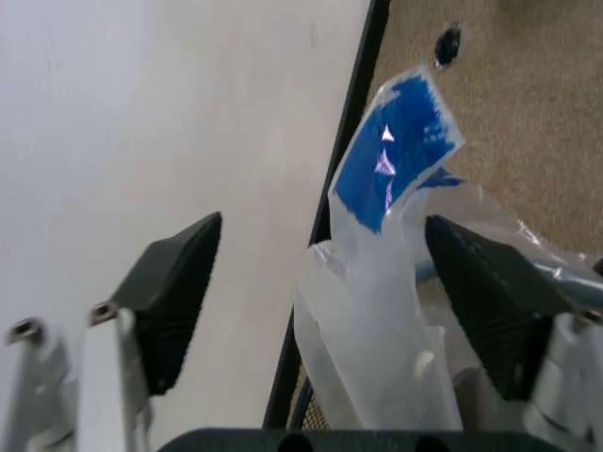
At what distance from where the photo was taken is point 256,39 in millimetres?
418

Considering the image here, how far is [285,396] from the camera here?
519mm

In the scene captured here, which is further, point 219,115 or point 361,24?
point 361,24

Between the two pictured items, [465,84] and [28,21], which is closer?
[28,21]

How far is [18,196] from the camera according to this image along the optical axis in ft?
0.886

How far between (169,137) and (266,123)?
0.141 m

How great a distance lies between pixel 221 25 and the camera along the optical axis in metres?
0.382

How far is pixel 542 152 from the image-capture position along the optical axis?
0.379 m

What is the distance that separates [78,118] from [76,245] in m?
0.094

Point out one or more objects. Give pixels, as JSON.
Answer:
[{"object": "garbage bag", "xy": [391, 160]}]

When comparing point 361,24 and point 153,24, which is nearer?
point 153,24

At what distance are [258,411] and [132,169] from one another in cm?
33.4

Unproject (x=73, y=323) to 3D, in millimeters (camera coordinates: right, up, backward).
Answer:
(-229, -70, -308)

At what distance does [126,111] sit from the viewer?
0.321 meters

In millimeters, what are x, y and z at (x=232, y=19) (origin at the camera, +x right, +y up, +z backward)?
(-86, 205, -390)

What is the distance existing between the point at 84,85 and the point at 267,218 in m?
0.250

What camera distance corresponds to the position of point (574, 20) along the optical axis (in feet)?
1.285

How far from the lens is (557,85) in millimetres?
386
